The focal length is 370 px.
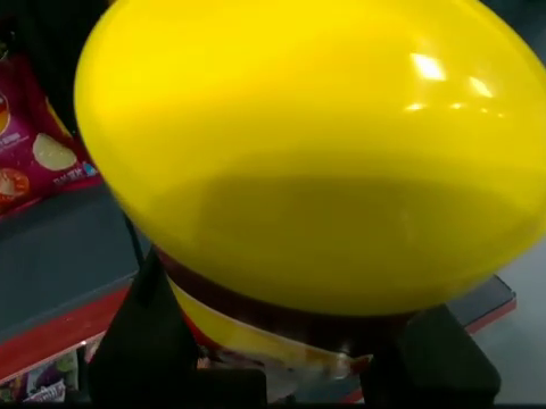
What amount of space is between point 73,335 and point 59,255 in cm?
9.7

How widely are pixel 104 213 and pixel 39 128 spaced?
13.5 cm

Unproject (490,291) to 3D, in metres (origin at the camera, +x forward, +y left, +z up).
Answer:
(1.200, -0.670, -0.271)

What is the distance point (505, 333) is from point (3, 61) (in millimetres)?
1468

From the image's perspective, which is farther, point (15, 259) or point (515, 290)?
point (515, 290)

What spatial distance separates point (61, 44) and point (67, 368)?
60.7cm

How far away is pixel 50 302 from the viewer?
0.354 meters

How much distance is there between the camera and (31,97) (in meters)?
0.446

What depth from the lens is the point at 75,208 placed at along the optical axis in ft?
1.485

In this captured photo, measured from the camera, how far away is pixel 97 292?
358 millimetres

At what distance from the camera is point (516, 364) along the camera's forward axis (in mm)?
1171

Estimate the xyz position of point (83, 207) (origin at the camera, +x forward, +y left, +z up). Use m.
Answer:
(0.453, 0.243, -0.004)

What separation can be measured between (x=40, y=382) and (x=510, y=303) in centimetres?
129.0

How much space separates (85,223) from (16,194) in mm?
100

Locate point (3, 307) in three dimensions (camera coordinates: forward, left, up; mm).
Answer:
(358, 280, -107)

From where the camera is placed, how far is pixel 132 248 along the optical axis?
0.395 meters

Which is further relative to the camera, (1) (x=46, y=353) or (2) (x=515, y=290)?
(2) (x=515, y=290)

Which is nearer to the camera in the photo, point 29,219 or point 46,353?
point 46,353

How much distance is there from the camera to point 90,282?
1.206 ft

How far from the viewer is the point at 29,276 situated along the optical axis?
382 mm

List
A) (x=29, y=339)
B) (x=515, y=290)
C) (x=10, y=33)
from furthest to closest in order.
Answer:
1. (x=515, y=290)
2. (x=10, y=33)
3. (x=29, y=339)

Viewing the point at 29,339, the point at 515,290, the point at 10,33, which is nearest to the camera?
the point at 29,339

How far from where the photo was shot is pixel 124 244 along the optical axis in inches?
15.78
